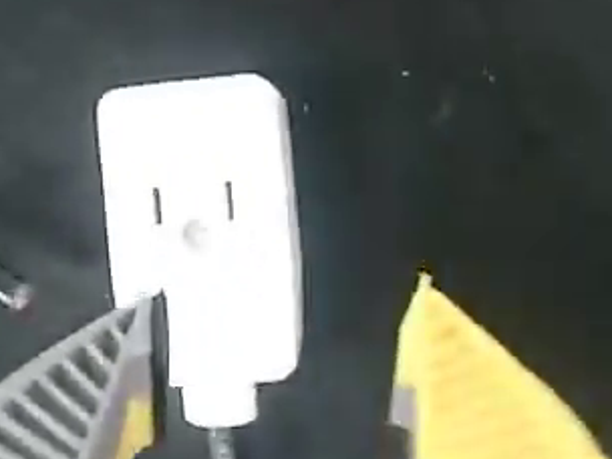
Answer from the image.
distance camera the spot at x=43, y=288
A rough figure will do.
In camera coordinates, the spot at x=43, y=288 has a depth of 0.17m.
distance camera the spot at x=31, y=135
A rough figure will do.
The camera is separated from the spot at x=31, y=135 by 0.17m.
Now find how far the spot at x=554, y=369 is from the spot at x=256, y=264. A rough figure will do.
The 3D distance between the spot at x=256, y=264 and the spot at x=554, y=369 comes to 0.06m.
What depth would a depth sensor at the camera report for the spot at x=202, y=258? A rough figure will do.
The estimated depth of the spot at x=202, y=258 from the camera is 0.15m.
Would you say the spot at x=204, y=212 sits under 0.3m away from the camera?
Yes
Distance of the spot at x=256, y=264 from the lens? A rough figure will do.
The camera sees the spot at x=256, y=264 at a depth of 0.14m.
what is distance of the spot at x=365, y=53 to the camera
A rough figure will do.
The spot at x=365, y=53 is at a depth of 0.16m.
